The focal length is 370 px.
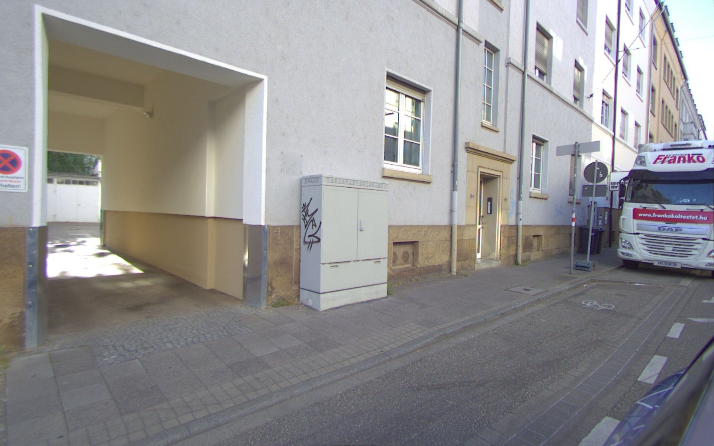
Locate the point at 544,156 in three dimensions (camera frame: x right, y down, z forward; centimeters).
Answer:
(653, -203, 1250)

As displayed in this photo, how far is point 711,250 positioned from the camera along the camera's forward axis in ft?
31.2

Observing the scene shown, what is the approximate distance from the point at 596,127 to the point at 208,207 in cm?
1667

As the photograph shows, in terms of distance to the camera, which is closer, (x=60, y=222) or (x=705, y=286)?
(x=705, y=286)

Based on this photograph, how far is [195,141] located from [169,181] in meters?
1.56

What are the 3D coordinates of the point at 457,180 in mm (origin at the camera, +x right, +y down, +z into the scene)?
(2340, -827, 8215)

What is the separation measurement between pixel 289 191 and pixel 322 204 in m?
0.60

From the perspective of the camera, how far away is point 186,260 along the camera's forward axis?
281 inches

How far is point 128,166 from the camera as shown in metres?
10.0

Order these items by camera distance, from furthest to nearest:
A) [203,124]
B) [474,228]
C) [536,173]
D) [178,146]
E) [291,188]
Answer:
[536,173]
[474,228]
[178,146]
[203,124]
[291,188]

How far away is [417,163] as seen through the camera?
25.3 ft

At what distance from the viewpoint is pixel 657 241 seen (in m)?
10.3

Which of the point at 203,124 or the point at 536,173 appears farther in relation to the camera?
the point at 536,173

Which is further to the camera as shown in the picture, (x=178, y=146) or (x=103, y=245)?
(x=103, y=245)

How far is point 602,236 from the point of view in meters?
14.8

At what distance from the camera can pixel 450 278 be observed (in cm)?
758

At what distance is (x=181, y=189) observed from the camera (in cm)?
709

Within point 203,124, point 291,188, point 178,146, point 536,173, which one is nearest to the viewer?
point 291,188

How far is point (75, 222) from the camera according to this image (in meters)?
23.0

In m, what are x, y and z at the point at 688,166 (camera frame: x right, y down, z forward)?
(9.06, -1.35, 9.96)

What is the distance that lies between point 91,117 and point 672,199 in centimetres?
1770

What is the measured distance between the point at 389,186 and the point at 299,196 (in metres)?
2.02

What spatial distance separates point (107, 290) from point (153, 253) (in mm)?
2877
